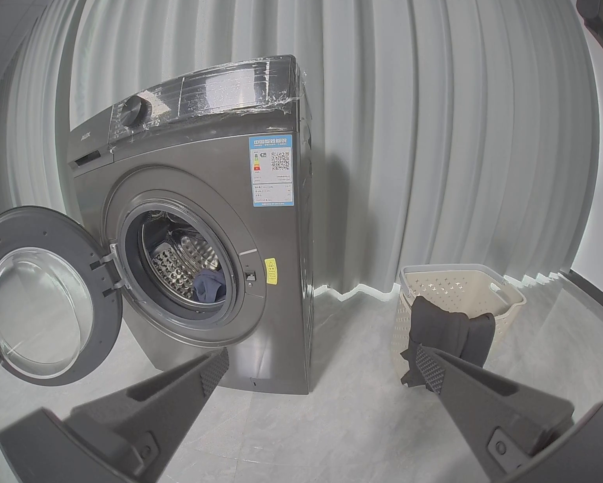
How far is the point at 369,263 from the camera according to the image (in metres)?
1.036

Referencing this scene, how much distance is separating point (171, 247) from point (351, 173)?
76.1cm

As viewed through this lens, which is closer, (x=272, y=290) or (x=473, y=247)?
(x=272, y=290)

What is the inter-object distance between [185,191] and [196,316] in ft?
1.071

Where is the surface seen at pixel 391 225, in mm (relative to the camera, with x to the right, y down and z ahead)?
(416, -76, 889)

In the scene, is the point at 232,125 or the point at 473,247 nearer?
the point at 232,125

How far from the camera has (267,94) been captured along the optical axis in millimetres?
254

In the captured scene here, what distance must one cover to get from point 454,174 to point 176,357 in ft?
4.486

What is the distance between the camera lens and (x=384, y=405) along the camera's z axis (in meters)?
0.491

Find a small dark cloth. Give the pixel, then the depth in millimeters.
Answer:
(209, 284), 547 millimeters

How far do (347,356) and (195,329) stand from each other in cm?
54.7

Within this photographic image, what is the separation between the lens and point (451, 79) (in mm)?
590

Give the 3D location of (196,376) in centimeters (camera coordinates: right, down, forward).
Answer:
(-4.5, 5.6, 7.0)

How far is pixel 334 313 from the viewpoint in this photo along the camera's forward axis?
92.9 cm

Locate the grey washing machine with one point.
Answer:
(201, 246)

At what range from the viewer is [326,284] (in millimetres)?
1100

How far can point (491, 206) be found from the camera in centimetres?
79.3

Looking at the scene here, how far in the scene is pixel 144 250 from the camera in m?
0.488

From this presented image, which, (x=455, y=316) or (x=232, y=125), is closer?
(x=232, y=125)
